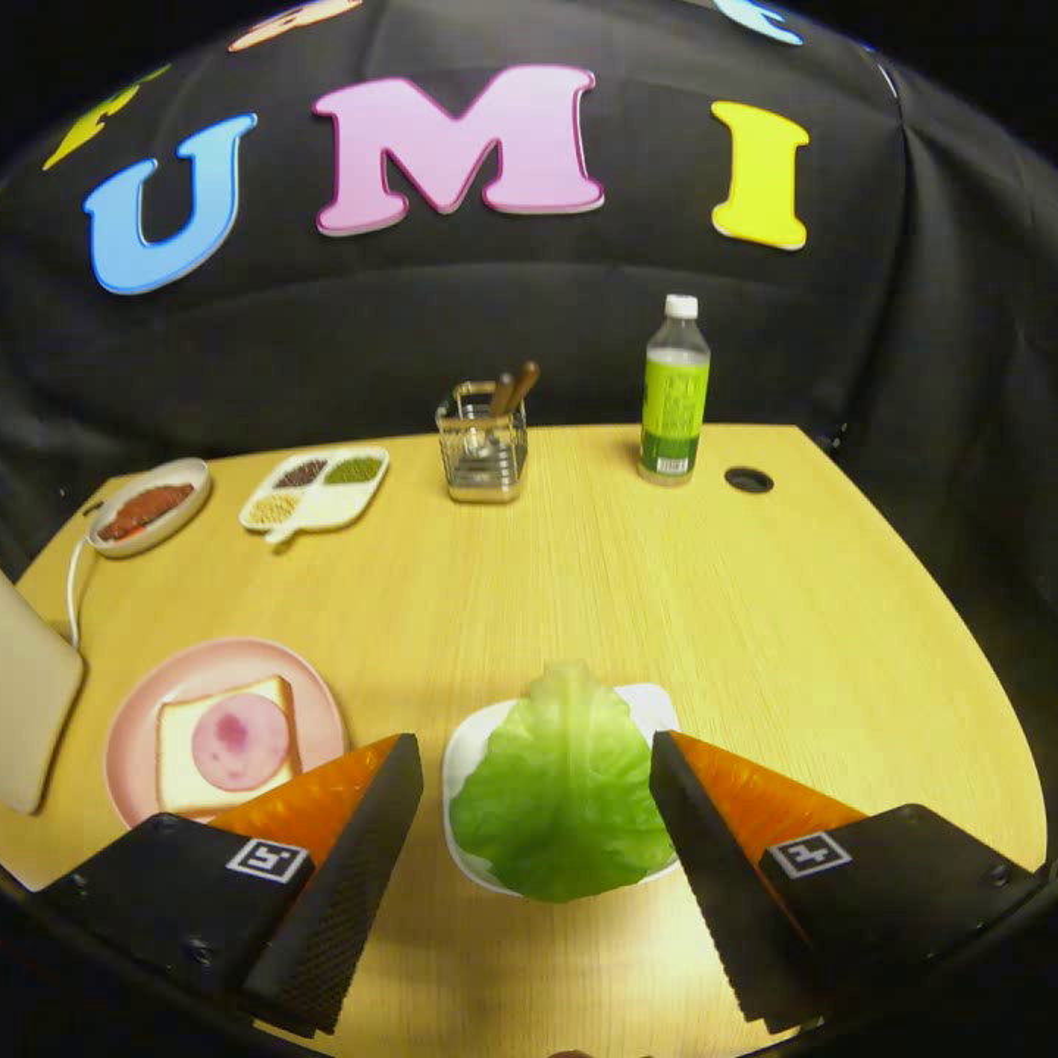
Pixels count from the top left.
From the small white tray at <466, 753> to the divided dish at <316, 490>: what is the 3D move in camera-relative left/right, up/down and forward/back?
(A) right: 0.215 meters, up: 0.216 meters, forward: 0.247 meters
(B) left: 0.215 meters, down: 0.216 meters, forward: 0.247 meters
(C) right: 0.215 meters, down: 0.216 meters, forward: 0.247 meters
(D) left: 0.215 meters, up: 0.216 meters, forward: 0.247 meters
(D)
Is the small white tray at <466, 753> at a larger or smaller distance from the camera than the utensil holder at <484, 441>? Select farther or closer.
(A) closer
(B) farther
(A)
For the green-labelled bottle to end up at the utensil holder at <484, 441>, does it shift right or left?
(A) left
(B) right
(A)
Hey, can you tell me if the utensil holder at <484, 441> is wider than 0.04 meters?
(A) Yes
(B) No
(A)
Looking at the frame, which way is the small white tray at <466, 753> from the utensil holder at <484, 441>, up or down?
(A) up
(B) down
(B)
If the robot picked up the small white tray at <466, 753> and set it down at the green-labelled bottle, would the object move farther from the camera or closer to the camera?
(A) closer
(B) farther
(B)
